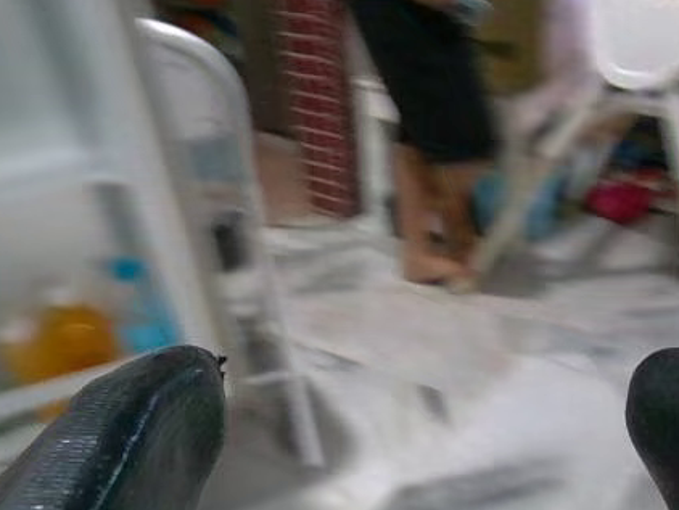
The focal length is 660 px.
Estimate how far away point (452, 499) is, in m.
1.053
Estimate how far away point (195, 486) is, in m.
0.085
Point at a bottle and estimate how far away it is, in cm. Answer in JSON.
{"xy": [78, 333], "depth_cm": 85.7}
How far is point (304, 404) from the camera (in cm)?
108.7
